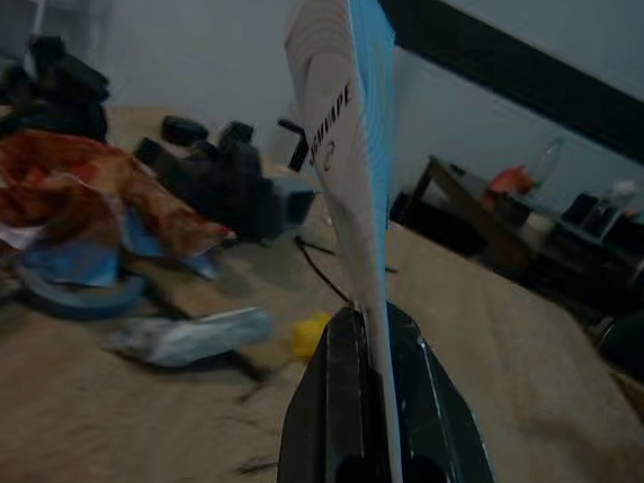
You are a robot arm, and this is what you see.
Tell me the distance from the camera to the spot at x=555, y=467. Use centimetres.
29
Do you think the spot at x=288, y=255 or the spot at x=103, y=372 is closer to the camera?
spot at x=103, y=372
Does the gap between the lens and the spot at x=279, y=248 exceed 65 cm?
No.
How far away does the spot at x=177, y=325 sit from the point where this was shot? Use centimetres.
23
